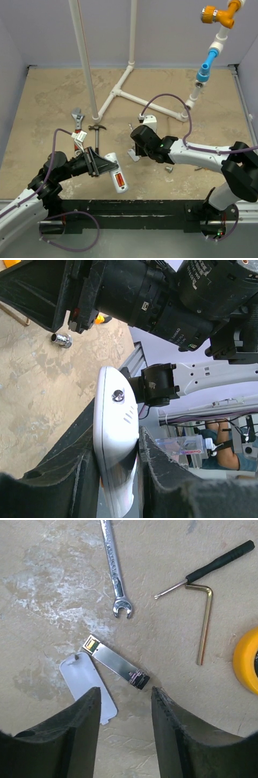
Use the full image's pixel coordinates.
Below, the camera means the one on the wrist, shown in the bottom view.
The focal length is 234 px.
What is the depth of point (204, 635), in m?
0.180
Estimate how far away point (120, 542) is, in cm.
18.3
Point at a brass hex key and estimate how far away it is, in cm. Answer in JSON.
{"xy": [205, 623], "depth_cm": 17.9}
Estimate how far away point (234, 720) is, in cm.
18.7
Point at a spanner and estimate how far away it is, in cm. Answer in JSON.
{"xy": [115, 568], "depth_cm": 18.3}
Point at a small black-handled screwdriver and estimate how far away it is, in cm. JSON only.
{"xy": [210, 565], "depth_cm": 17.2}
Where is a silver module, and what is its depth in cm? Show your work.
Position in the image: (116, 662)
Endpoints: (85, 641), (145, 684)
Apparent span = √((145 − 85)² + (684 − 641)²) = 74 px
True span ≈ 5.9 cm
Distance = focal length × true span ÷ apparent span = 234 × 5.9 ÷ 74 = 18.7 cm
